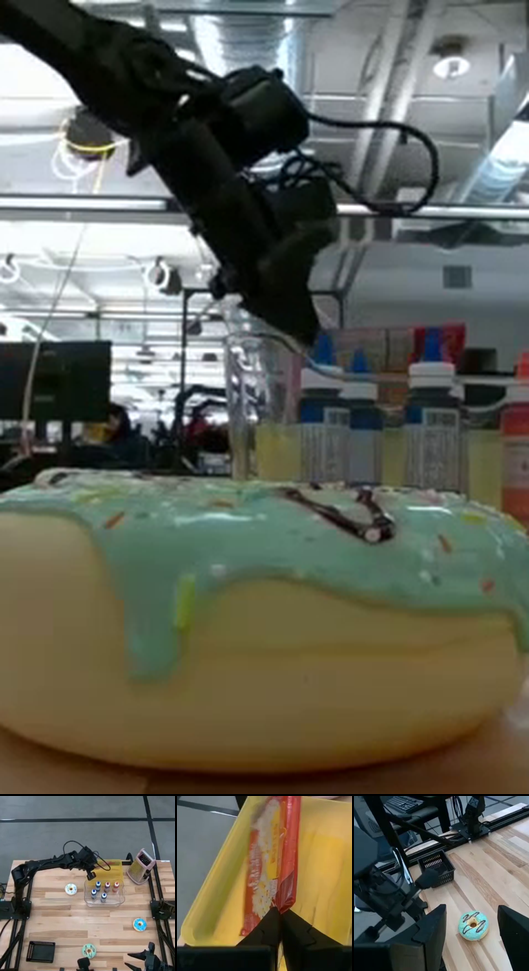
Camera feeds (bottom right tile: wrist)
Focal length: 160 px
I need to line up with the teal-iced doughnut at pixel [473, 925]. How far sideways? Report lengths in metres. Right by 0.029m.
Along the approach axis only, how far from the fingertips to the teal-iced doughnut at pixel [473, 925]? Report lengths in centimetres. Approximately 25.5cm.
